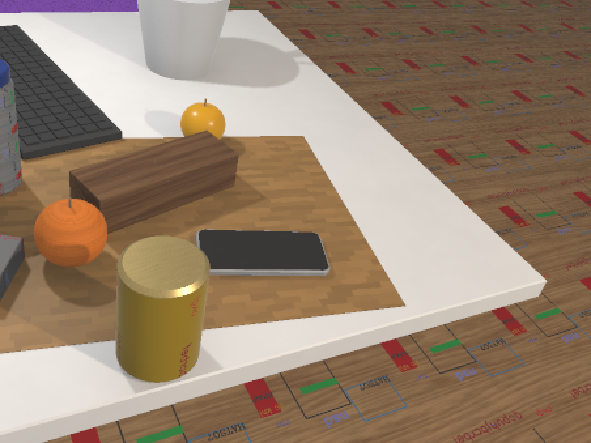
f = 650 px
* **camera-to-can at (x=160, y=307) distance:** 503 mm
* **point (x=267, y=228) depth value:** 761 mm
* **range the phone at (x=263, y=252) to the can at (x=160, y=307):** 222 mm
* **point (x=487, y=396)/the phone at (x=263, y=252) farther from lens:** point (x=487, y=396)
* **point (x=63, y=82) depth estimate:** 914 mm
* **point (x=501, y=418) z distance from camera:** 1448 mm
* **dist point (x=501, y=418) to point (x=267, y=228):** 947 mm
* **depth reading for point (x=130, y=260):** 517 mm
